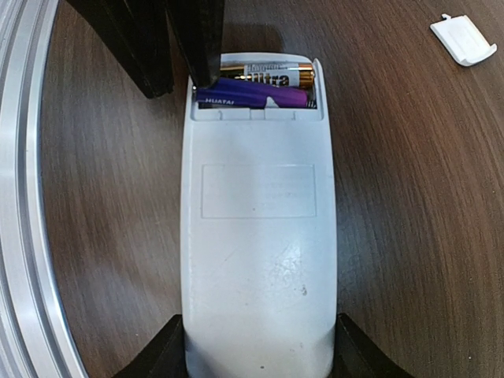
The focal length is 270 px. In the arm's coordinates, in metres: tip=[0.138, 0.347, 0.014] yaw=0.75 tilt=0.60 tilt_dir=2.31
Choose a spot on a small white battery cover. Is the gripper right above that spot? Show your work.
Small white battery cover: at (459, 35)
Where the gripper would land: (260, 330)
Error right in the image ~ 0.134 m
Error up in the image ~ 0.154 m
Image right, in the arm's axes = (cos(yaw), sin(yaw)) = (cos(0.75), sin(0.75)) = (0.732, 0.682)
Image up, in the arm's axes = (-sin(yaw), cos(yaw)) = (-0.682, 0.732)
Move = error right * image right + error up * image up = 0.134 * (0.732, 0.682) + 0.154 * (-0.682, 0.732) = (-0.007, 0.204) m
Target = tip + move = (0.138, 0.347) + (-0.007, 0.204) = (0.131, 0.551) m
Distance to move = sqrt((-0.007)**2 + 0.204**2) = 0.204 m
Lined up (within 0.02 m)? 0.204 >= 0.02, so no
